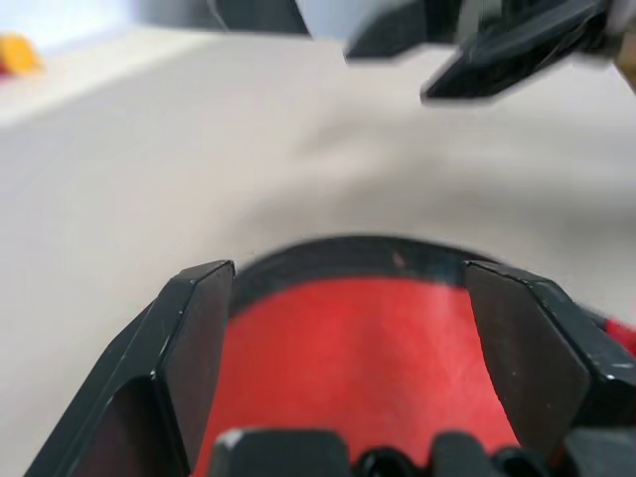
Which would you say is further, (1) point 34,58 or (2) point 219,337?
(1) point 34,58

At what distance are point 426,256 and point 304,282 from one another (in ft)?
0.227

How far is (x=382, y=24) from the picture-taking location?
0.684ft

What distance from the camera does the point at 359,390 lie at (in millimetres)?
167

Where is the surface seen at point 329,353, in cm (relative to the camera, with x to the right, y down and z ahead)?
(0.5, 5.1, 18.0)

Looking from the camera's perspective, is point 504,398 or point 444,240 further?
point 444,240

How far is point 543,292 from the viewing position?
0.073 meters

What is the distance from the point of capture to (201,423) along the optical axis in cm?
7.3

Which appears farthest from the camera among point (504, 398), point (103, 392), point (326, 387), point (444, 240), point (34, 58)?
point (34, 58)

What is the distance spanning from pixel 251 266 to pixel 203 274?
13.4cm

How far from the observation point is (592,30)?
15.2 centimetres

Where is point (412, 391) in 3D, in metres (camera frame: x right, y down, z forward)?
(0.040, 0.064, 0.167)

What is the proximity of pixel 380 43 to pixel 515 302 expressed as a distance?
18.1 centimetres

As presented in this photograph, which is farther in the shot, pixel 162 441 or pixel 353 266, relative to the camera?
pixel 353 266

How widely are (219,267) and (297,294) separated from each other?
113 mm

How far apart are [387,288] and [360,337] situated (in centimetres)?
3.2

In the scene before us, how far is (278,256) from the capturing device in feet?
0.720

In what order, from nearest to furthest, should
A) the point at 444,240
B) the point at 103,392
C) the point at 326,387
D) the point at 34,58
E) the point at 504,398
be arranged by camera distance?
1. the point at 103,392
2. the point at 504,398
3. the point at 326,387
4. the point at 444,240
5. the point at 34,58

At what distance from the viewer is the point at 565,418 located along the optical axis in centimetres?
6.4

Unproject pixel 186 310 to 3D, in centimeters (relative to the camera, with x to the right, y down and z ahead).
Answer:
(-2.3, 1.2, 6.9)

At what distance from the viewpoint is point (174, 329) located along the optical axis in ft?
0.214

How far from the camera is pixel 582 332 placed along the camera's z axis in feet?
0.212

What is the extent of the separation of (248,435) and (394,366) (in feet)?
0.435
